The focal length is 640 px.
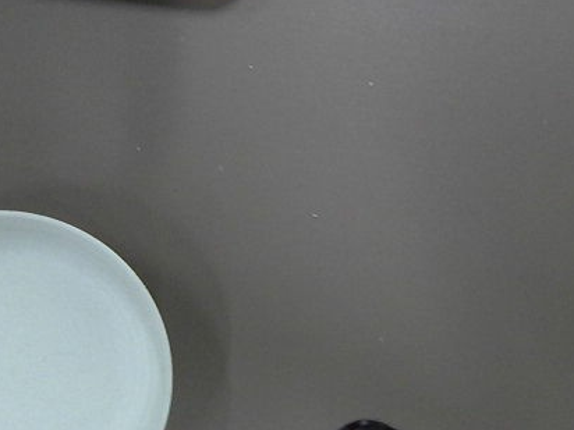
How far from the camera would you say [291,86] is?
418mm

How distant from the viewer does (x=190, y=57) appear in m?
0.41

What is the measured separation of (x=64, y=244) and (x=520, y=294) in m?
0.29

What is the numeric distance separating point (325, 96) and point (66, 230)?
180 mm

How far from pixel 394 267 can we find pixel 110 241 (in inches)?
7.23

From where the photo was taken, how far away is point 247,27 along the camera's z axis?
1.362 feet

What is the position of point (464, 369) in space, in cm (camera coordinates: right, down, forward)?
(11.9, 10.4, 43.0)

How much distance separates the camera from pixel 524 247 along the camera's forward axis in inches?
16.92

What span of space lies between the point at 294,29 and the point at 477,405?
0.913 feet

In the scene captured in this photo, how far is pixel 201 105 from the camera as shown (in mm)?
416

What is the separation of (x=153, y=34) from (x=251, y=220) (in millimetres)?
135

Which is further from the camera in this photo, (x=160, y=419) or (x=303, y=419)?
(x=303, y=419)

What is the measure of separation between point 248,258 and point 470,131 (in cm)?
17.0

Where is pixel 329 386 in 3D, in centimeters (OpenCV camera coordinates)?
(2.8, 11.2, 42.6)

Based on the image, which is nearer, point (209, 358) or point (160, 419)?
point (160, 419)

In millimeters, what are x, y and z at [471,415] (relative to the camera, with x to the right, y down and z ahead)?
(124, 134, 431)

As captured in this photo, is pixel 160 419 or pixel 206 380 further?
pixel 206 380

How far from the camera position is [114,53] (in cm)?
41.2

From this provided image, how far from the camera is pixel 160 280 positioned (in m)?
0.42

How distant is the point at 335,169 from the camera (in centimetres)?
42.1

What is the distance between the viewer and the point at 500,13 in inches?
16.67
